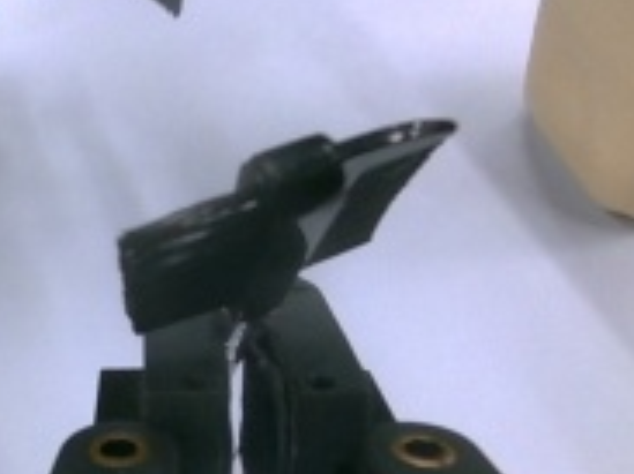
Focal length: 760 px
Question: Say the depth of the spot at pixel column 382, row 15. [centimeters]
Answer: approx. 38.3 cm

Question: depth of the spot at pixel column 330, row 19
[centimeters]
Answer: approx. 38.6 cm

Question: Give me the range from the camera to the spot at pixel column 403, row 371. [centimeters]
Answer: approx. 27.4 cm

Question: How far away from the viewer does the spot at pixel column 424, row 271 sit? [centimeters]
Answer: approx. 29.7 cm

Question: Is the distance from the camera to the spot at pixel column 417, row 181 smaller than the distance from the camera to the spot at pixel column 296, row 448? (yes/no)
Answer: no

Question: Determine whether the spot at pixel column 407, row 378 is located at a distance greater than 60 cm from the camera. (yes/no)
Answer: no

